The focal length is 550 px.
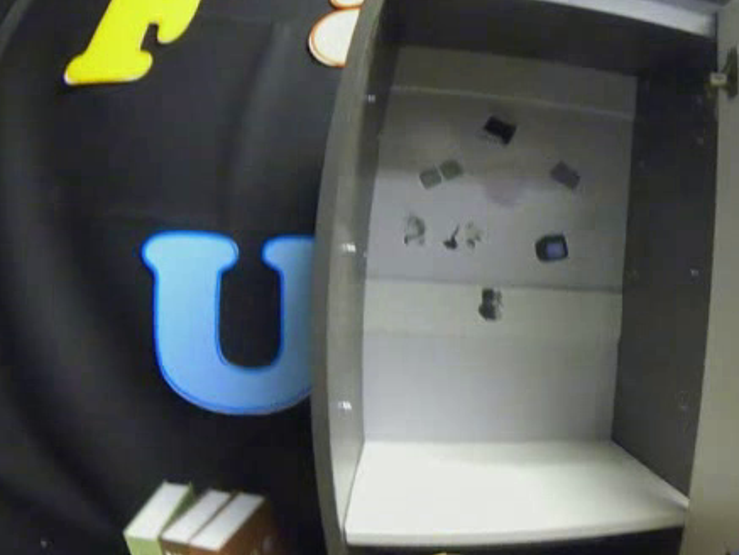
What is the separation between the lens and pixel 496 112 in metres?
0.727

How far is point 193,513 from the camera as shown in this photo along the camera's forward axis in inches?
22.82

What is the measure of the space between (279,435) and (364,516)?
17.67 inches

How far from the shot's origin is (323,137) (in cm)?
90.9

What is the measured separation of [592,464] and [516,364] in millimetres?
194

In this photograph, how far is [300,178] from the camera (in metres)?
0.904

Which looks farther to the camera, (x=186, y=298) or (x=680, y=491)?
(x=186, y=298)

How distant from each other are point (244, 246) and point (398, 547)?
601mm

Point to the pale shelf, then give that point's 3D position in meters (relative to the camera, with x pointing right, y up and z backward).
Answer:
[511, 493], at (0.135, -0.259, -0.516)

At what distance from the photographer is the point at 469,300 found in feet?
2.396

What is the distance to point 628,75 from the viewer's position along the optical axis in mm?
693

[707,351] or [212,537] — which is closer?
[707,351]

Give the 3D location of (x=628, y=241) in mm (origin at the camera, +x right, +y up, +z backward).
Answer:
(364, 63, -704)

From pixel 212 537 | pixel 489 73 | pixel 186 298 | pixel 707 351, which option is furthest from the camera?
pixel 186 298

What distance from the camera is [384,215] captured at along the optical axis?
73.4 cm

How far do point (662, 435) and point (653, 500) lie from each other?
10.6 cm

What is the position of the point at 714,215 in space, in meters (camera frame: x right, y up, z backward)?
(0.333, 0.075, -0.450)

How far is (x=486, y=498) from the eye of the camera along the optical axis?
0.509m

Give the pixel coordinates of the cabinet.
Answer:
(511, 264)
